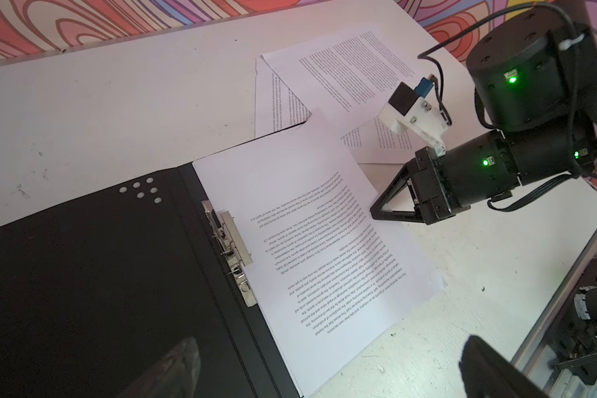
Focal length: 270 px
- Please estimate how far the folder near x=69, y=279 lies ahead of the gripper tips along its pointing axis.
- 15.8cm ahead.
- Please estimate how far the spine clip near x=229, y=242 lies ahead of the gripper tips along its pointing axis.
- 21.5cm ahead.
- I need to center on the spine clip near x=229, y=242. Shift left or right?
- Should be left.
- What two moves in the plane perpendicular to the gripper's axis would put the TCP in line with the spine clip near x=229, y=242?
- Go 12.0cm left and 9.9cm down.
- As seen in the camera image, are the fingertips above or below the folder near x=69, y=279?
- In the camera image, the fingertips are below the folder near x=69, y=279.
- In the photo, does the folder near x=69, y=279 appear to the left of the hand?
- Yes
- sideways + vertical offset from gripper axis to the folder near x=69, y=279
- Go 26.9cm left and 10.2cm down.
